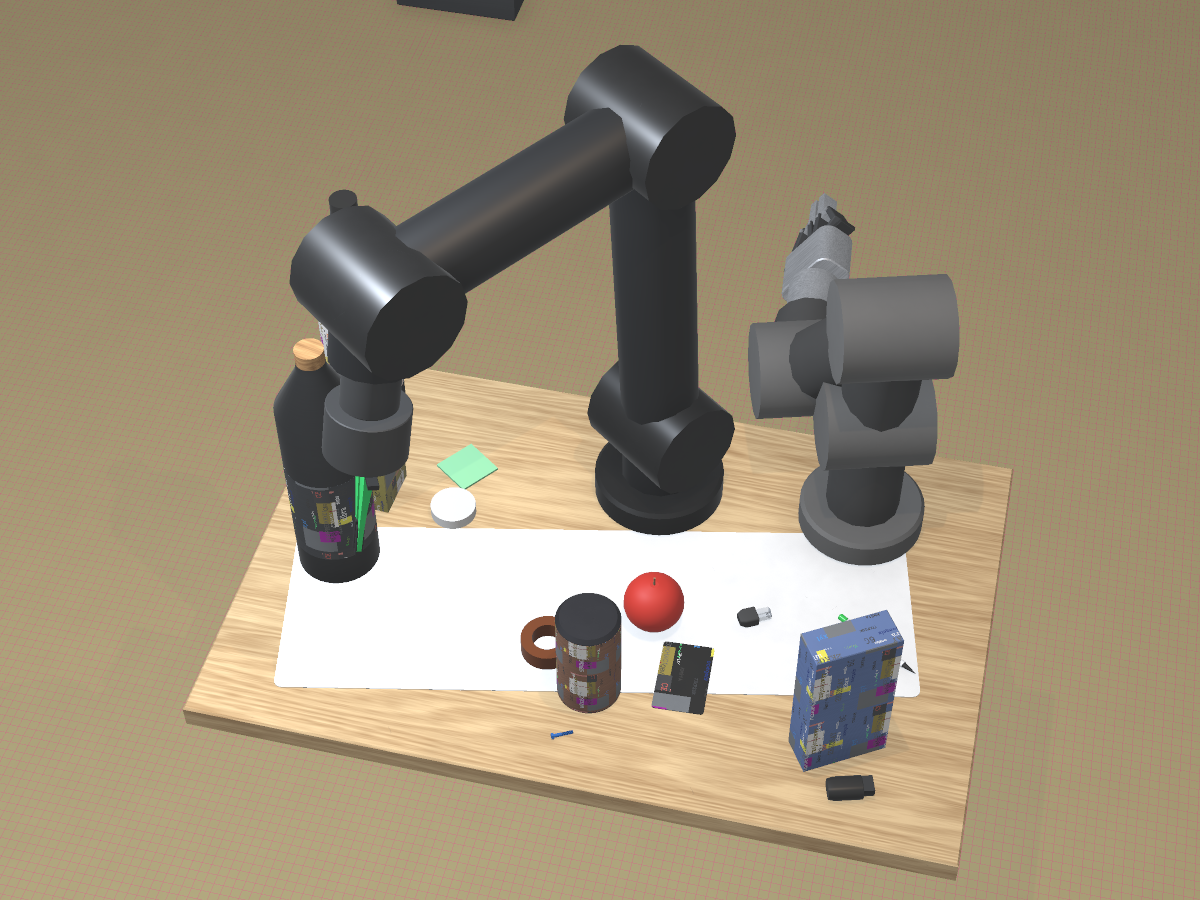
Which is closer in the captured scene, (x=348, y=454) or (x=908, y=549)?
(x=348, y=454)

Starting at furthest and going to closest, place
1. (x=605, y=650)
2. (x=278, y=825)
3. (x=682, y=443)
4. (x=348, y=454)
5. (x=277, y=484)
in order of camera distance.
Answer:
(x=277, y=484)
(x=278, y=825)
(x=682, y=443)
(x=605, y=650)
(x=348, y=454)

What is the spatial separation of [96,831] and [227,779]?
19.5 cm

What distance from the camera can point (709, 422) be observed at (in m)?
2.13

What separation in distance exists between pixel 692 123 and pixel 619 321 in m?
0.29

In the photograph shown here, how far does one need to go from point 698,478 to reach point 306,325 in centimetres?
152.1

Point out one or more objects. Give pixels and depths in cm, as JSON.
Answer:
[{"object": "cap", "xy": [453, 508], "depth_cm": 222.8}, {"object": "tile", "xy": [467, 467], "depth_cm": 228.4}]

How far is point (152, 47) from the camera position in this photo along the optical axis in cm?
410.4

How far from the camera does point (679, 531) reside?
221.3 cm

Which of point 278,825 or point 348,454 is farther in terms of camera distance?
point 278,825

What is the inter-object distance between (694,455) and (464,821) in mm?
929

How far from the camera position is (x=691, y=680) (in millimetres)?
2084

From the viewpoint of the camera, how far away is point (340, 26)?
4151mm

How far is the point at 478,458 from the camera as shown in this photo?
7.525ft

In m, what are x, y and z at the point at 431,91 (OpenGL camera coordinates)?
(-0.335, 0.712, -4.003)

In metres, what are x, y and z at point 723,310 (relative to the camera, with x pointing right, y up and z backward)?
(0.219, 0.247, -3.573)

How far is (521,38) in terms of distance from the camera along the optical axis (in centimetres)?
412.1

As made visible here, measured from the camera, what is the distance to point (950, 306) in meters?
1.94
